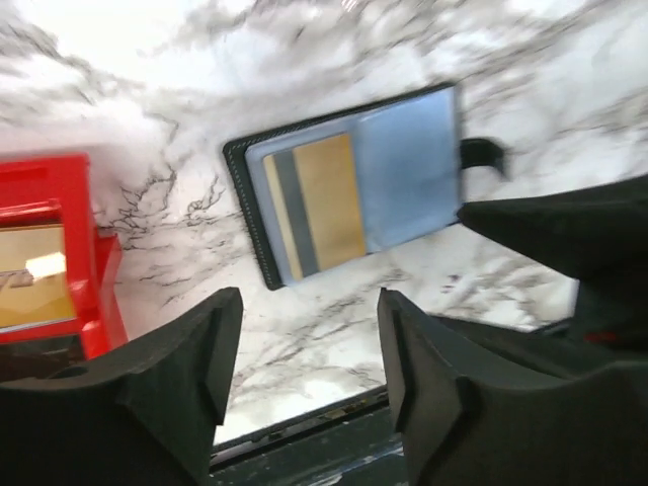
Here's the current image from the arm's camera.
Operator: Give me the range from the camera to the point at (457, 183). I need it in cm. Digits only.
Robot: 28.4
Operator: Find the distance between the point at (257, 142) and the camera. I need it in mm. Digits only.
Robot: 227
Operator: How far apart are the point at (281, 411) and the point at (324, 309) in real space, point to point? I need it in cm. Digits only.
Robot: 10.2
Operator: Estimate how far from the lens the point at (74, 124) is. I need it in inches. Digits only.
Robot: 7.9
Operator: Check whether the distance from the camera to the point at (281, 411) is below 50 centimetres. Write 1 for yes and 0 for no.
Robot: 1
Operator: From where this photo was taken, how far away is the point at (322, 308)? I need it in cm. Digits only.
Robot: 30.2
